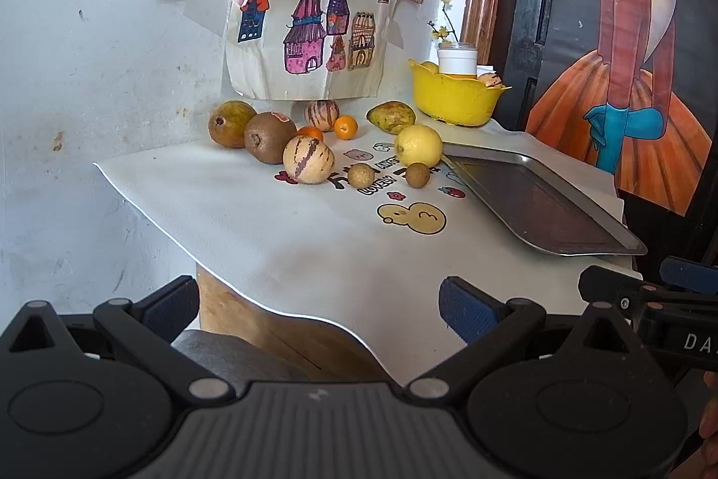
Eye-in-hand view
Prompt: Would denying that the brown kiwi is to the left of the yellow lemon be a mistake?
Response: yes

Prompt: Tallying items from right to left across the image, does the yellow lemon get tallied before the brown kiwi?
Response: yes

